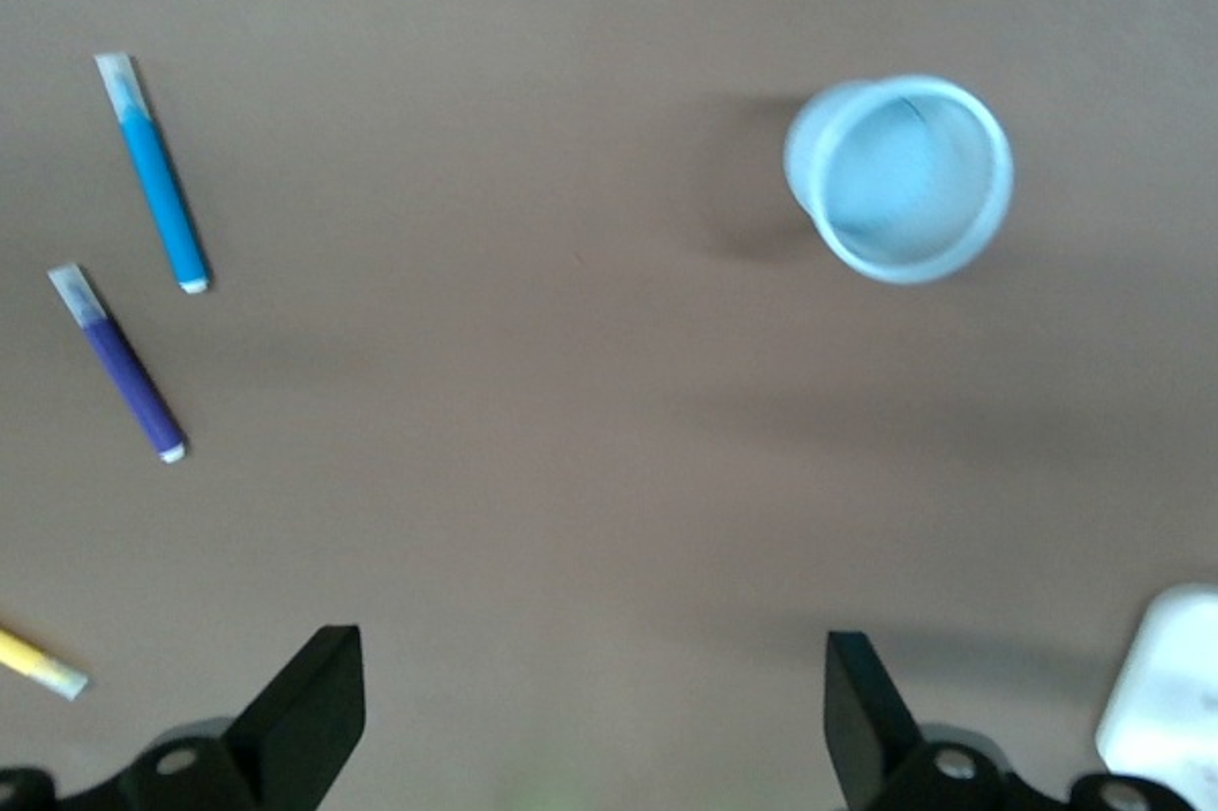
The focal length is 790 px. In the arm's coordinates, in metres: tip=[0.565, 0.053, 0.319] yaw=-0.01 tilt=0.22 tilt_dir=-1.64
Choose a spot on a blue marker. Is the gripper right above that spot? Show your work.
Blue marker: pixel (157, 175)
Going straight down, the gripper lands at: (638, 285)
Error right in the image ~ -0.272 m
Error up in the image ~ 0.067 m
Image right, in the arm's axes = (cos(yaw), sin(yaw)) = (cos(-0.01), sin(-0.01)) = (1.000, -0.010)
Image up, in the arm's axes = (-sin(yaw), cos(yaw)) = (0.010, 1.000)
Move = error right * image right + error up * image up = -0.272 * (1.000, -0.010) + 0.067 * (0.010, 1.000) = (-0.271, 0.070) m
Goal = tip + move = (0.565, 0.053) + (-0.271, 0.070) = (0.294, 0.123) m
Length of the move = sqrt((-0.271)**2 + 0.070**2) = 0.280 m
Lined up (within 0.02 m)? 0.280 >= 0.02, so no
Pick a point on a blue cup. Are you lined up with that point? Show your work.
Blue cup: pixel (899, 177)
Going straight down, the gripper lands at: (638, 285)
Error right in the image ~ 0.148 m
Error up in the image ~ 0.063 m
Image right, in the arm's axes = (cos(yaw), sin(yaw)) = (cos(-0.01), sin(-0.01)) = (1.000, -0.010)
Image up, in the arm's axes = (-sin(yaw), cos(yaw)) = (0.010, 1.000)
Move = error right * image right + error up * image up = 0.148 * (1.000, -0.010) + 0.063 * (0.010, 1.000) = (0.149, 0.062) m
Goal = tip + move = (0.565, 0.053) + (0.149, 0.062) = (0.714, 0.115) m
Length of the move = sqrt(0.149**2 + 0.062**2) = 0.161 m
Lined up (within 0.02 m)? 0.161 >= 0.02, so no
